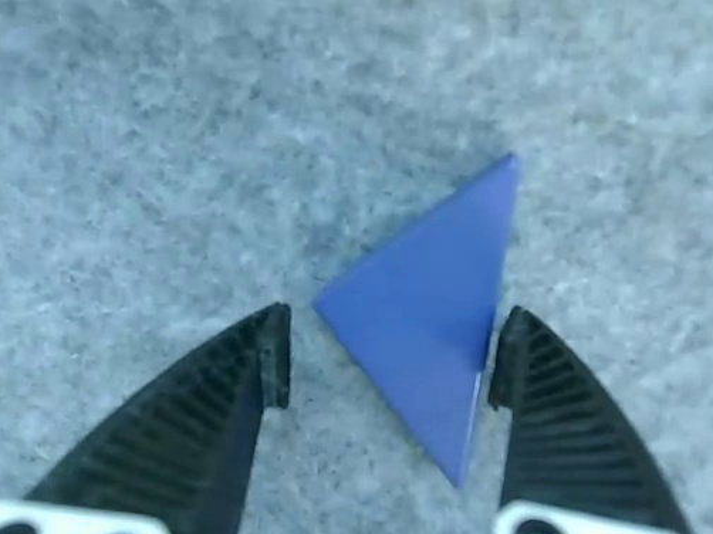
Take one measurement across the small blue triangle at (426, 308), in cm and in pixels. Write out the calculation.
Actual size ≈ 3.1 cm
Edges: (323, 290), (492, 321)
Apparent size = sqrt((492 - 323)^2 + (321 - 290)^2) = 172 px
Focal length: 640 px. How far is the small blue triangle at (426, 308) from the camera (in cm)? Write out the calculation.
Depth = focal length * actual size / apparent size = 640 * 3.1 / 172 = 11.5 cm
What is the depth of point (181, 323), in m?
0.137
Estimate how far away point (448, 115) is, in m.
0.121
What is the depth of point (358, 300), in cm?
11.8
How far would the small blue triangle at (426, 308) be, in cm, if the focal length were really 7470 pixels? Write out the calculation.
Depth = focal length * actual size / apparent size = 7470 * 3.1 / 172 = 134.6 cm
